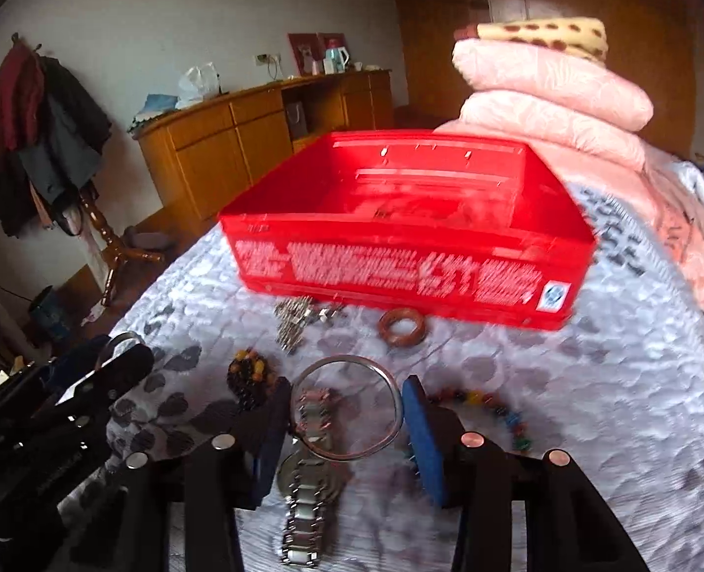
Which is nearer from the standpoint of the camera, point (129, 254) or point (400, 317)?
point (400, 317)

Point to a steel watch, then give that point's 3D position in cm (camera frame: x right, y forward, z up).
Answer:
[308, 493], at (-1.9, 10.7, -8.9)

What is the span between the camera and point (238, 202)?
217 mm

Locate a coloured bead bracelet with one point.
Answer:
(493, 406)

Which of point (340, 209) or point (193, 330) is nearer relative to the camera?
point (193, 330)

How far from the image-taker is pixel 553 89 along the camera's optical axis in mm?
592

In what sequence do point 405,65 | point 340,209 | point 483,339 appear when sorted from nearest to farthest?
point 483,339 → point 340,209 → point 405,65

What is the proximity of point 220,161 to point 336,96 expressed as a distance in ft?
3.745

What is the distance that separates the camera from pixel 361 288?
193 millimetres

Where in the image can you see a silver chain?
(298, 315)

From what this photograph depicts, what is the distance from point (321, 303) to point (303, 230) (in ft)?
0.186

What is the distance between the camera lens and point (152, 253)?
1.210 metres

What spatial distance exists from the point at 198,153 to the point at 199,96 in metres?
0.353

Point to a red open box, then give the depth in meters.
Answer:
[411, 265], 0.170 meters

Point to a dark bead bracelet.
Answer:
(248, 377)

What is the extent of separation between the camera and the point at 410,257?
0.545 ft

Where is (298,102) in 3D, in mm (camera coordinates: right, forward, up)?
(-358, 1793, 1273)

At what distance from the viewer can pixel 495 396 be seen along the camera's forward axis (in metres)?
0.140

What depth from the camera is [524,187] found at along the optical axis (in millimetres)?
303

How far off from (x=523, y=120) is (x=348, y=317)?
90.1 centimetres

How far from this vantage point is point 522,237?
0.444 feet

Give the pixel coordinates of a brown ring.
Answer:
[402,327]

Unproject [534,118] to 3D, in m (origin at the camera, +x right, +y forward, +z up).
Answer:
(0.544, 0.685, 0.511)
